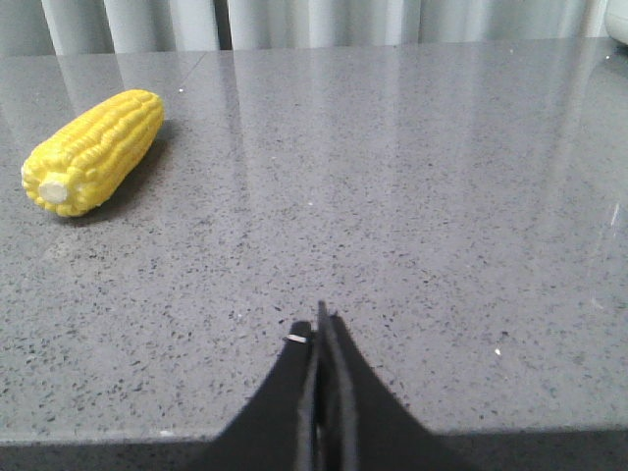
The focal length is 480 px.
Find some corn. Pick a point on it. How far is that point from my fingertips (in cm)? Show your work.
Where the fingertips would meet: at (323, 356), depth ≈ 11.7 cm
Corn: at (96, 150), depth ≈ 28.8 cm
Ahead = object depth - fingertip depth = 28.8 - 11.7 = 17.1 cm
Right of the fingertips ≈ -13.0 cm
Down from the fingertips ≈ -7.5 cm
Distance = √(ahead² + right² + down²) = √(17.1² + (-13.0)² + (-7.5)²) = 22.8 cm
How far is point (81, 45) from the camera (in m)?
0.716
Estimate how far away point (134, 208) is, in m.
0.308
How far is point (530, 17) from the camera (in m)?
0.709
